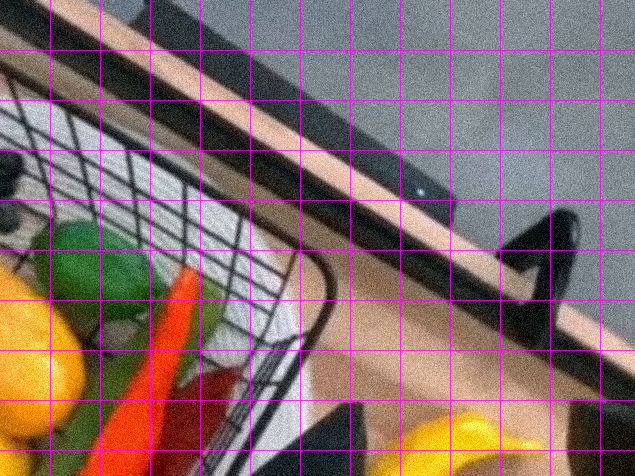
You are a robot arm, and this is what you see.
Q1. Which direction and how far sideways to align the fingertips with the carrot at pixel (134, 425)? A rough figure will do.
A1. left by 15 cm

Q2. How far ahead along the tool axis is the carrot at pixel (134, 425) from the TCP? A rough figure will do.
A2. 19 cm

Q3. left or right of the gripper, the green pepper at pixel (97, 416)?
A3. left

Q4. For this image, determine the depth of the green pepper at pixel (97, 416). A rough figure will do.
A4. 34 cm

